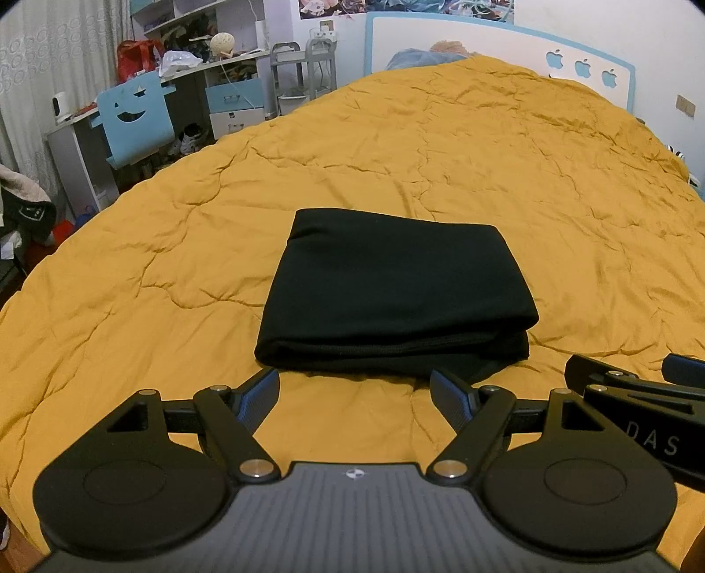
The distance between the lens and point (516, 126) is 0.870 m.
Of point (228, 127) and point (191, 333), the one farther from the camera is point (228, 127).
The distance between the camera and point (118, 210) comes out to 0.422 m.
Seen from the camera, point (551, 137) lies at a depth of 0.817 m.
